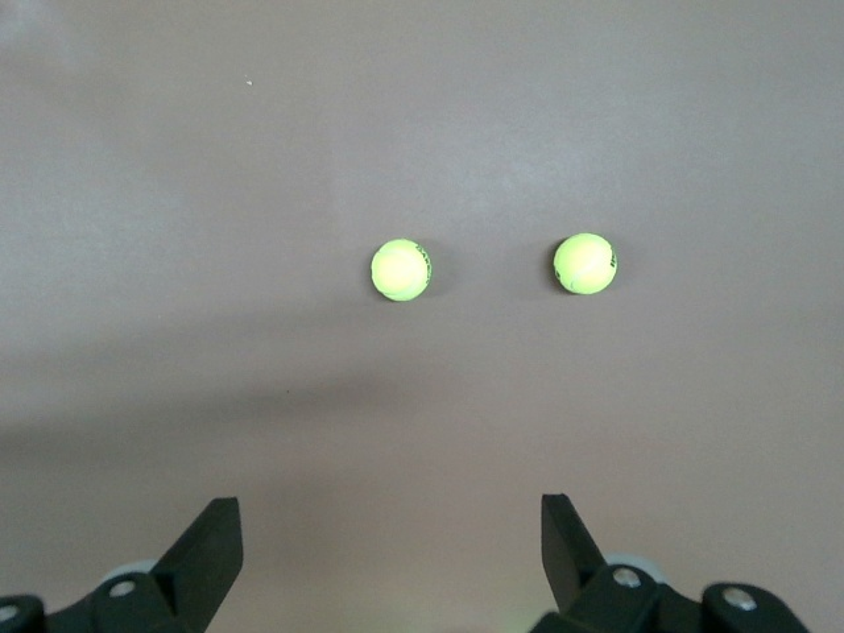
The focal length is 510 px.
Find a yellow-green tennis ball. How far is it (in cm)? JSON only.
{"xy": [584, 257], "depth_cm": 54.7}
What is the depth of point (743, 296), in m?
0.605
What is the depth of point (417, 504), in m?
0.658
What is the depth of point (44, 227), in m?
0.599
